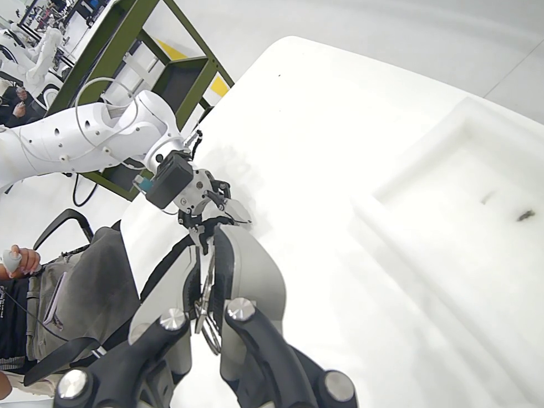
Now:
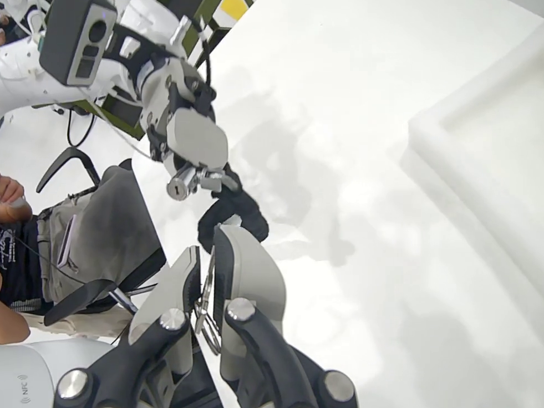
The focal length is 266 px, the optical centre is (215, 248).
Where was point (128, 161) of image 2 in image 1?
[118, 222]
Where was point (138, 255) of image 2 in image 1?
[123, 312]
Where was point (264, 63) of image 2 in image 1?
[235, 141]
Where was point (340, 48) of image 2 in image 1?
[296, 129]
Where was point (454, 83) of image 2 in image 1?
[392, 157]
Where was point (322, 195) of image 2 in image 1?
[283, 257]
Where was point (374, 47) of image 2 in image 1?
[323, 128]
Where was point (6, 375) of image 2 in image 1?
out of view
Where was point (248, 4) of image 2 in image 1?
[229, 86]
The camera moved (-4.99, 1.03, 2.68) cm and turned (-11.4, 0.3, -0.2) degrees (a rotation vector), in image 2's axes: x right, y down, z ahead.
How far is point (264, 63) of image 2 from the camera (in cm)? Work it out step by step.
Same point in image 1: (235, 141)
Lens distortion: too large to triangulate
Depth ≈ 46.2 cm
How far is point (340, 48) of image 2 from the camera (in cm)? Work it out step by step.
Same point in image 1: (296, 129)
Lens distortion: too large to triangulate
Depth ≈ 38.0 cm
